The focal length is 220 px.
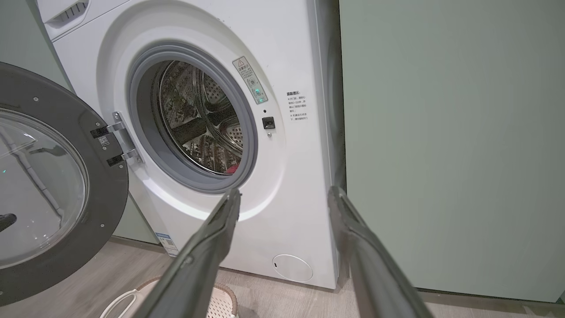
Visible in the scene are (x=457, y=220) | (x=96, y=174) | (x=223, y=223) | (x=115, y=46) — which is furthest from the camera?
(x=96, y=174)

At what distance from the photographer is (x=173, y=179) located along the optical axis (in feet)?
1.93

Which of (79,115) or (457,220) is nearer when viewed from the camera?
(457,220)

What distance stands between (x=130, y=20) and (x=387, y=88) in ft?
1.56

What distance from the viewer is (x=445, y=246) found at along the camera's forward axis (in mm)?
411

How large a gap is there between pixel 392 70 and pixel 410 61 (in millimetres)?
24

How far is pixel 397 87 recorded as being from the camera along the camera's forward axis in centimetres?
30.9

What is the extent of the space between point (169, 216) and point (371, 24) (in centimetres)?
69.0

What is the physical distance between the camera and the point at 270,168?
18.16 inches

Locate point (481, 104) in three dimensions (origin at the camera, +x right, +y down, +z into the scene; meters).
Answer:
(0.277, -0.074, 0.288)

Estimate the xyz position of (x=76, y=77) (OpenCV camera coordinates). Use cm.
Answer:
(-49.5, -19.5, 49.7)

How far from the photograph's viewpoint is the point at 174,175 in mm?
576

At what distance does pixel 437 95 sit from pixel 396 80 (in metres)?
0.06

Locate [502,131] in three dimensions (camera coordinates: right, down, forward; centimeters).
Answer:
(31.5, -3.8, 29.5)

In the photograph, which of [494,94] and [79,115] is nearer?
[494,94]

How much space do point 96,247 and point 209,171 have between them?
1.093 ft

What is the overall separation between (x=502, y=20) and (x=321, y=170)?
0.31 m

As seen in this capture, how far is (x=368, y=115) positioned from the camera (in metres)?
0.34

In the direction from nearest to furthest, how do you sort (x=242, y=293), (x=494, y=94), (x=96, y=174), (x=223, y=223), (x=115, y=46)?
(x=223, y=223) < (x=494, y=94) < (x=115, y=46) < (x=96, y=174) < (x=242, y=293)

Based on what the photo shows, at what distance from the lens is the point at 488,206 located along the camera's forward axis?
35.0 cm

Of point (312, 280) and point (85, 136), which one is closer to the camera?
point (85, 136)

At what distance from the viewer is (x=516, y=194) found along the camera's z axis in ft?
1.07

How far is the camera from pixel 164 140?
0.60 metres
